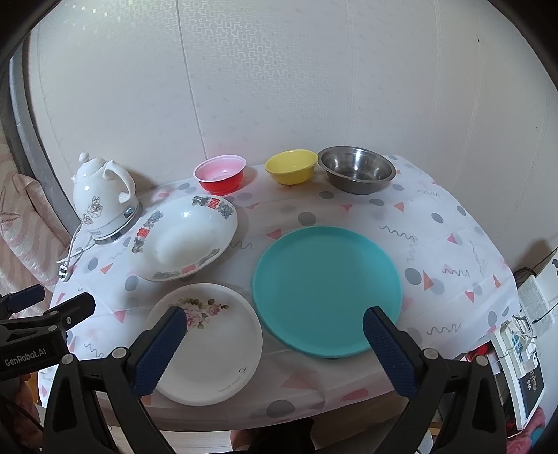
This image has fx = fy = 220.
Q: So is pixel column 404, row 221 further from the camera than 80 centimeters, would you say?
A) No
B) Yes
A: A
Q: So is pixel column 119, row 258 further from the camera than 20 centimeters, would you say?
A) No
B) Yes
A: B
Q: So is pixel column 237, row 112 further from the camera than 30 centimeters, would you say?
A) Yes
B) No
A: A
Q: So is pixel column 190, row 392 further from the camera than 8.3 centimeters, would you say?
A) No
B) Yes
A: B
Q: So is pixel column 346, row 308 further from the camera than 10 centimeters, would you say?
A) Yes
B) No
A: A
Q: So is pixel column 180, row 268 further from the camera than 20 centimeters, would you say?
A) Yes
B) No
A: A
